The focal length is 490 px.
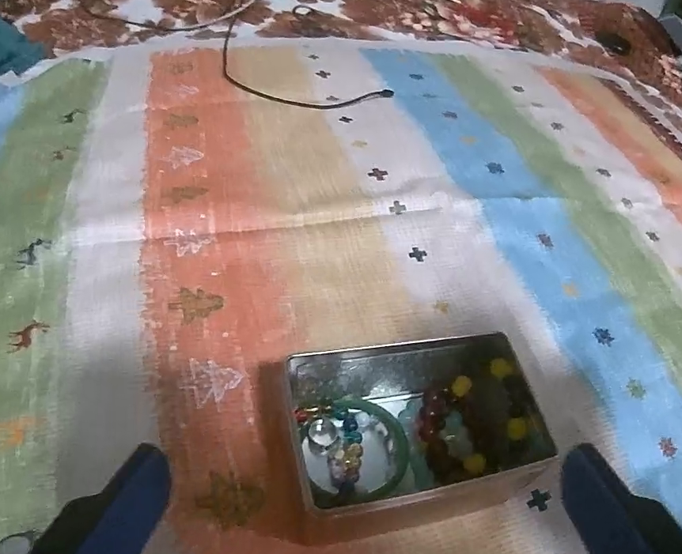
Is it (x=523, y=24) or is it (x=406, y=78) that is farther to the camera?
(x=523, y=24)

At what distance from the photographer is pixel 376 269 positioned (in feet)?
1.333

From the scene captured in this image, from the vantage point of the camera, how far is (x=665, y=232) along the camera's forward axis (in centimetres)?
52.5

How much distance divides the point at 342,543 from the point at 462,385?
0.132m

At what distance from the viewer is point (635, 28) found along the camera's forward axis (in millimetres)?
967

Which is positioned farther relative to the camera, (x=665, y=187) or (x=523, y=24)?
(x=523, y=24)

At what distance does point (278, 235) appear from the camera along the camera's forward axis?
41.7cm

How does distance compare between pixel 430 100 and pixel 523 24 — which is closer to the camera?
pixel 430 100

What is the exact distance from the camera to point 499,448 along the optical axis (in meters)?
0.281

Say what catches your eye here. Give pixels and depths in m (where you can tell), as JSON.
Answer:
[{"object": "striped cloth", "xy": [269, 237], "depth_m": 0.413}, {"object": "smooth green ring", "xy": [399, 439]}]

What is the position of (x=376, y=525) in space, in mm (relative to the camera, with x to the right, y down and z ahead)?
(19, 134, 238)

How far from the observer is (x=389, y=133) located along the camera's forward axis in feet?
1.806

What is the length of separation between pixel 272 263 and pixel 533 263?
0.242 m

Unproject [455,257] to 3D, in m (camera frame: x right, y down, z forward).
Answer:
(0.102, -0.018, 0.426)

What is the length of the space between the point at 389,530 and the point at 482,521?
0.203ft

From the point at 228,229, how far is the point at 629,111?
0.794 m

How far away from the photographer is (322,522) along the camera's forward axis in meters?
0.212

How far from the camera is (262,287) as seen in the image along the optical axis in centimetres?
37.6
